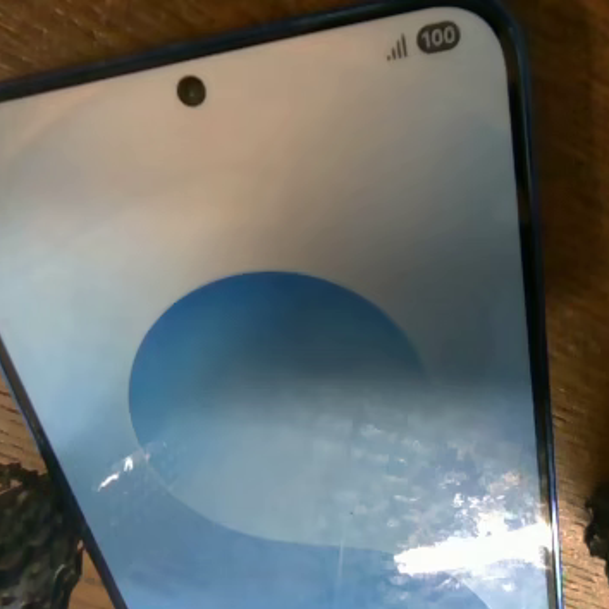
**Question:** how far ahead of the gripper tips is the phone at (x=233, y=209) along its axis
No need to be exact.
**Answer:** 5 millimetres

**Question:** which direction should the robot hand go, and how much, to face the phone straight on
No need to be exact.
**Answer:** 16 millimetres left and 51 millimetres up

